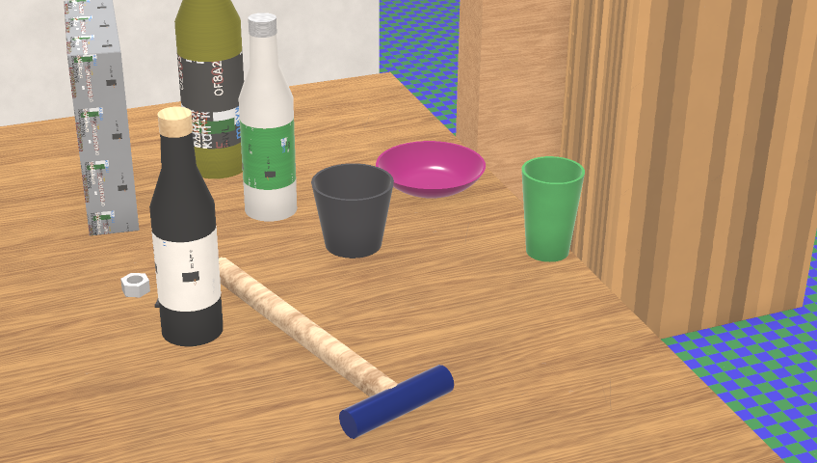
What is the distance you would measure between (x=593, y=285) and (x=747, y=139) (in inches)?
50.96

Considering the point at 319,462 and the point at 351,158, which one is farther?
the point at 351,158

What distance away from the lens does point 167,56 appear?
1821 mm

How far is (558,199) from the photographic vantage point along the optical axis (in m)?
1.36

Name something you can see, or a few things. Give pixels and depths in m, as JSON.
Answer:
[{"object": "bottle", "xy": [267, 127], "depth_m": 1.424}, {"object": "hammer", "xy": [341, 359], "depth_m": 1.202}]

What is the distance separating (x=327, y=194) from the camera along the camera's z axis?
143.1 cm

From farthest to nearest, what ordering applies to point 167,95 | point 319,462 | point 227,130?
point 167,95, point 227,130, point 319,462

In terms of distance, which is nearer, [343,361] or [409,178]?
[343,361]

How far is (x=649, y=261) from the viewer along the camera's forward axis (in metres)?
2.60

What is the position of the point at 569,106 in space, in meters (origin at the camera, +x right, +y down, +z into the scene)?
(0.325, -0.251, 2.630)

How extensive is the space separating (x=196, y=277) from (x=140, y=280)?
0.15 meters

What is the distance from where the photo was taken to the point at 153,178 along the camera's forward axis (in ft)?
5.15

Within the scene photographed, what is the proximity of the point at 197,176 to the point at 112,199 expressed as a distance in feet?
0.89

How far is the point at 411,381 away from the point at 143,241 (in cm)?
41.9

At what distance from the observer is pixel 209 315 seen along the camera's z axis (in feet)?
4.11

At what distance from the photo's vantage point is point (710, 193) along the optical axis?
101.51 inches

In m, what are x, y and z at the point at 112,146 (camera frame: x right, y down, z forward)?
(-0.318, -0.092, 1.402)

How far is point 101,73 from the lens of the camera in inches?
53.59
